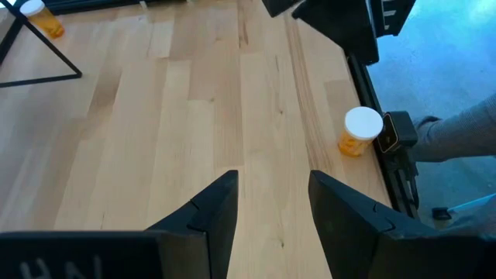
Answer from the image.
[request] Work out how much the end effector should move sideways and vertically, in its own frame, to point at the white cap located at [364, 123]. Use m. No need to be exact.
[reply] Right 0.13 metres, then down 0.03 metres.
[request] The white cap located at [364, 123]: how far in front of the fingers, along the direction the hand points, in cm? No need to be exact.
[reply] 20 centimetres.
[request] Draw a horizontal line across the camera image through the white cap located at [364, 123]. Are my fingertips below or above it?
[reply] Below.
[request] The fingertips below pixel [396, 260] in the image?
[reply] No.
